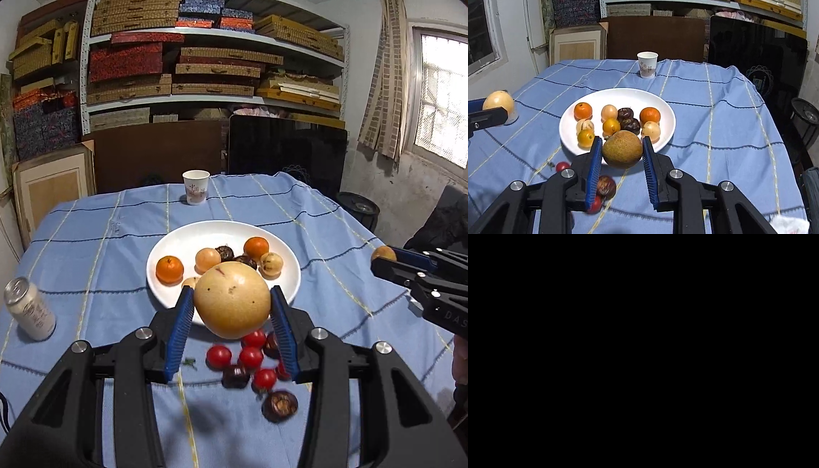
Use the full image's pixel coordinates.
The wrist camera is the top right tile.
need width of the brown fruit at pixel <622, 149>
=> Roughly 0.028 meters
